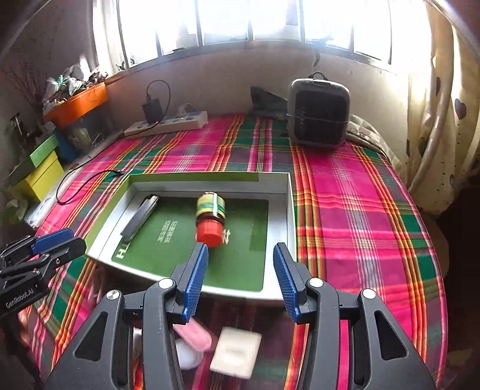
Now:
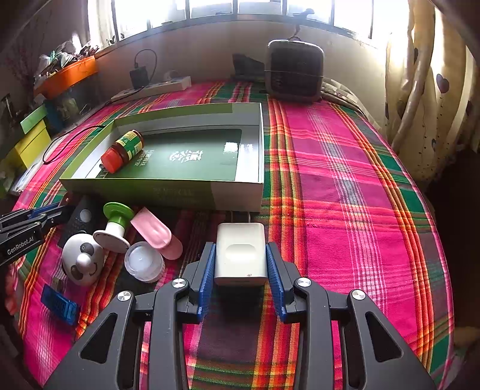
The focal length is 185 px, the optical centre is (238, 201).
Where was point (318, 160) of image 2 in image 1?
[343, 239]
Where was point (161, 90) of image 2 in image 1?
[177, 127]
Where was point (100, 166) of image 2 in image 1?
[121, 234]
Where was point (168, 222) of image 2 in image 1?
[203, 316]
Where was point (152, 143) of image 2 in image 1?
[174, 210]
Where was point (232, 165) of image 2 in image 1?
[261, 251]
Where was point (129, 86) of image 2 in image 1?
[142, 119]
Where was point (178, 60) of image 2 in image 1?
[192, 92]
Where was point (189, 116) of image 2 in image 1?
[211, 182]
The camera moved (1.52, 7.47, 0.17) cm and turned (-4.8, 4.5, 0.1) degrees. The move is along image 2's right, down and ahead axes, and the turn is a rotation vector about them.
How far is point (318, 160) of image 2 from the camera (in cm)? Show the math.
Match in image 1: (343, 239)
Lens distortion: too large to triangulate
Depth by eye ≈ 19.9 cm
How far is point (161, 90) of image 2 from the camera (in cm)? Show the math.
Match in image 1: (177, 127)
Lens distortion: too large to triangulate
Depth by eye ≈ 40.4 cm
